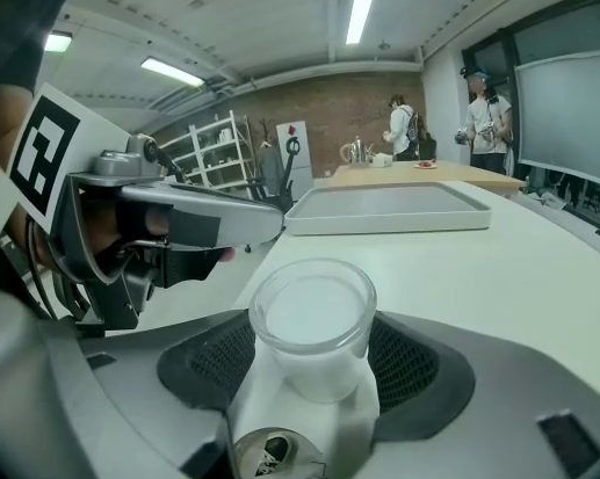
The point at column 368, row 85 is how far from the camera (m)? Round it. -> 2.5 meters
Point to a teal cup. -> I can't find the teal cup in this picture.
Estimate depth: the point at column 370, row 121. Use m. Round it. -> 2.9 meters
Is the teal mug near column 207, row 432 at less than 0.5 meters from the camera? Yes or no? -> This image doesn't seem to have a teal mug in it.
